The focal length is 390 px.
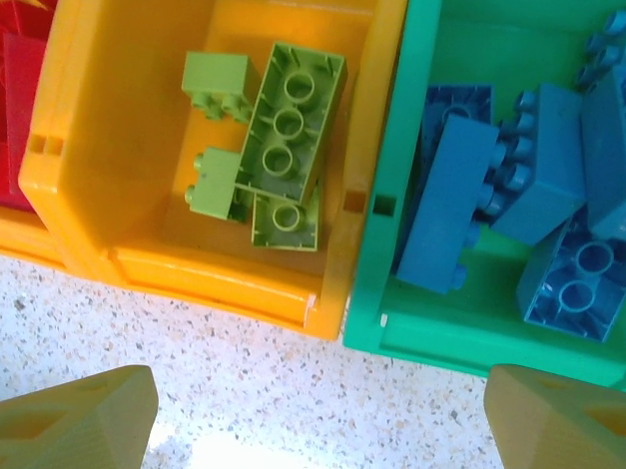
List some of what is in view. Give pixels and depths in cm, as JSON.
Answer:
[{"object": "green bin", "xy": [392, 146], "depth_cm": 12.5}]

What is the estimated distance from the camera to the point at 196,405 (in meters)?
0.212

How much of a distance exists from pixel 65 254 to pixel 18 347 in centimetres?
10.2

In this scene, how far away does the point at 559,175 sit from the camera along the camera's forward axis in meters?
0.137

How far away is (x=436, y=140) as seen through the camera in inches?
6.14

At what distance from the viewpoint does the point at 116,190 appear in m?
0.174

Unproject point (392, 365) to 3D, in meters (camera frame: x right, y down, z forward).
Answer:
(0.041, 0.067, 0.198)

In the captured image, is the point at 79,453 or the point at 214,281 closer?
the point at 79,453

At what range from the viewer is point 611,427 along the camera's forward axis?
70 millimetres

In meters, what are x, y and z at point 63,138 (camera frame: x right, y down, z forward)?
(-0.093, -0.036, 0.145)

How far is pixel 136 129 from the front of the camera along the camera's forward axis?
0.586 ft

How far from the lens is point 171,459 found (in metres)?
0.212

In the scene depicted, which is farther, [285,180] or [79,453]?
[285,180]

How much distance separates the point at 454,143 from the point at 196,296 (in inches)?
5.04

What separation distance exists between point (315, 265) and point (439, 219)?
0.076m

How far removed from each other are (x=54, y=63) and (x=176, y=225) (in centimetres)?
9.3

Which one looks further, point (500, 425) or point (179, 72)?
point (179, 72)

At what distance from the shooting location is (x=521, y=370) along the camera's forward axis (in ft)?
0.272
